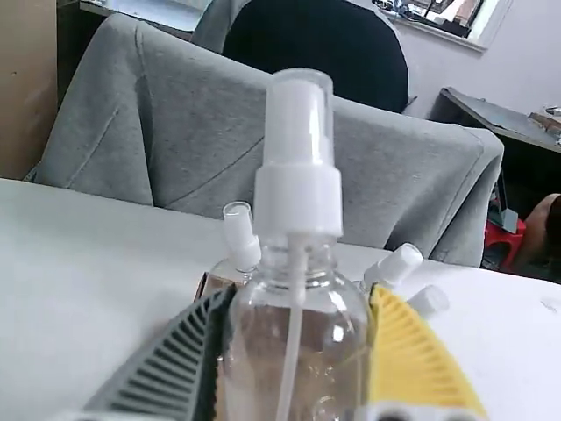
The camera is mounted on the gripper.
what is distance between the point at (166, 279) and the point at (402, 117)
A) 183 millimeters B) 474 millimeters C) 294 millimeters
C)
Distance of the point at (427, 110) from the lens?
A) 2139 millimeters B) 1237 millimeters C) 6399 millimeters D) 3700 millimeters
A)
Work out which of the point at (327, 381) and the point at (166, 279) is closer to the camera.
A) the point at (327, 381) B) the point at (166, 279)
A)
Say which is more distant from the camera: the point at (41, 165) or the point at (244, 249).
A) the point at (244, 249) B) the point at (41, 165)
B)
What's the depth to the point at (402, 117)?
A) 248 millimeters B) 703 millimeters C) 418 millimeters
C)
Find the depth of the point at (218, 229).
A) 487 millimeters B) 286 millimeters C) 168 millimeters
A)
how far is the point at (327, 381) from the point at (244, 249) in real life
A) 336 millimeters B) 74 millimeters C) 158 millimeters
C)
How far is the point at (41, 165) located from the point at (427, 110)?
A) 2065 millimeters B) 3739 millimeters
A)
